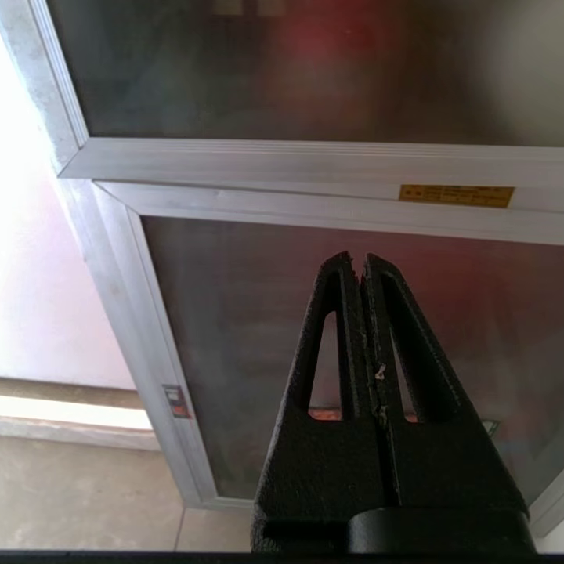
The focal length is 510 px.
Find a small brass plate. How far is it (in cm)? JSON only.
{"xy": [456, 196], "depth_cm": 40.7}
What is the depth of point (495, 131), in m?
0.370
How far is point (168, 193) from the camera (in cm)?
43.9
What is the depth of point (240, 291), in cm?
52.2
